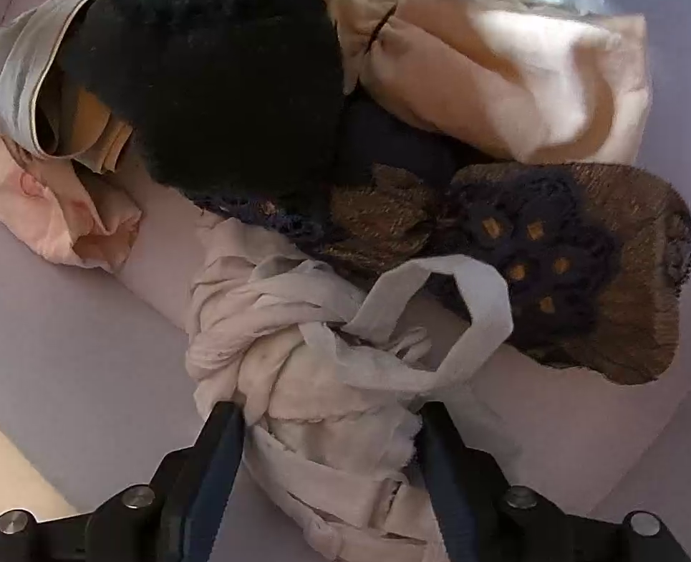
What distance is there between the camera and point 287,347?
10.5 cm

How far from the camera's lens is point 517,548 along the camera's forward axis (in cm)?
5.9

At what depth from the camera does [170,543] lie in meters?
0.060

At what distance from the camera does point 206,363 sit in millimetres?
111

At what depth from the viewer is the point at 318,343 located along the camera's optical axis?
0.332ft

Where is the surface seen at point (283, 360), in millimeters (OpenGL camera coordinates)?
(-15, -19, -104)

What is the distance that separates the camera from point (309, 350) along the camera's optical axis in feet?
0.337

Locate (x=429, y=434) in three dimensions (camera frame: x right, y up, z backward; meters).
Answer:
(0.019, -0.034, -0.094)

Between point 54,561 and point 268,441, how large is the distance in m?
0.059

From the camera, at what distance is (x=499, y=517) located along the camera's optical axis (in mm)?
67

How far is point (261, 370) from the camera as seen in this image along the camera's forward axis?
10.5 cm

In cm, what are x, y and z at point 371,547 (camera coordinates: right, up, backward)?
(0.7, -6.6, -9.5)

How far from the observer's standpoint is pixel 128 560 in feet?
0.168
